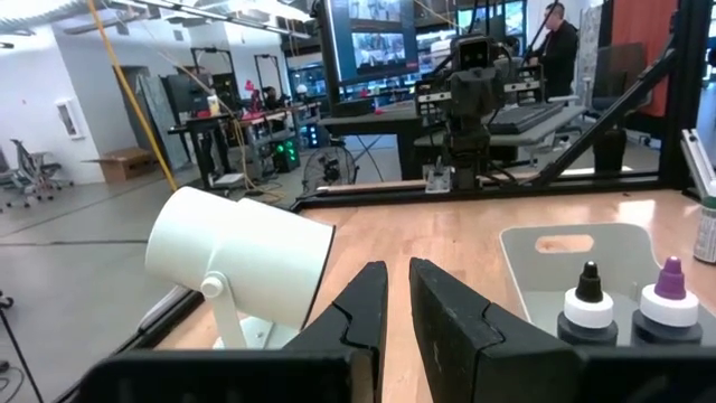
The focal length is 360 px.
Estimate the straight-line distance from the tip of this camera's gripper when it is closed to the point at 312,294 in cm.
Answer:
21.5

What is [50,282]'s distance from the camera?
8.052 feet

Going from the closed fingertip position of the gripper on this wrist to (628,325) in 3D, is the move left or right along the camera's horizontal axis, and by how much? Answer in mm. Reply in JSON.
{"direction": "right", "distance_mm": 243}

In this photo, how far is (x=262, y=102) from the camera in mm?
4467

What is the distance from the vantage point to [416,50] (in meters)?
1.685

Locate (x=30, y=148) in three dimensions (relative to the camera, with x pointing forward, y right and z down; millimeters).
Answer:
(4868, -4484, -773)

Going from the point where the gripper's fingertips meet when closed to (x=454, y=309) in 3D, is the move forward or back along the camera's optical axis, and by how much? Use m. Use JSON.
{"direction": "back", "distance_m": 0.037}

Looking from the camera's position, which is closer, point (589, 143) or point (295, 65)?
point (589, 143)

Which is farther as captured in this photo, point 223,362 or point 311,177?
point 311,177

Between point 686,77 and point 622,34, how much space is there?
3782 millimetres

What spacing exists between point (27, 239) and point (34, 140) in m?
2.200

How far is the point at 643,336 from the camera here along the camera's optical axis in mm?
230

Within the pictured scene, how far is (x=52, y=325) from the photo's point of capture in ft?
6.367

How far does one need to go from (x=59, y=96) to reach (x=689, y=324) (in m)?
6.207

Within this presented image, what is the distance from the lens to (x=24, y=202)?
4892 mm

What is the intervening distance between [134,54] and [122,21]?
0.383 meters

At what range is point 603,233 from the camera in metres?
0.379

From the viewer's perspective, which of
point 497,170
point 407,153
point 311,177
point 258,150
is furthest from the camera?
point 258,150

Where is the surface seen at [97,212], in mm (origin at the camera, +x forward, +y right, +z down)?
(4046, -2967, 77)

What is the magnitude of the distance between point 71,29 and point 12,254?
302.9 cm

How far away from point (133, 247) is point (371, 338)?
11.005 feet

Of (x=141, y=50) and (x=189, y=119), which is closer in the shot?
(x=189, y=119)

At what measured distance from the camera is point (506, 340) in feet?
0.197

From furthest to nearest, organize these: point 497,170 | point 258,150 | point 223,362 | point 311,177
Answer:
point 258,150 > point 311,177 > point 497,170 > point 223,362

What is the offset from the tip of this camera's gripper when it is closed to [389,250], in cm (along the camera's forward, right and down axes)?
(46.4, 3.6, 5.2)

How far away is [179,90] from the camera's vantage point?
3685mm

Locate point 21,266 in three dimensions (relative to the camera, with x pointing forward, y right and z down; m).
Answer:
(2.809, -2.656, 0.483)
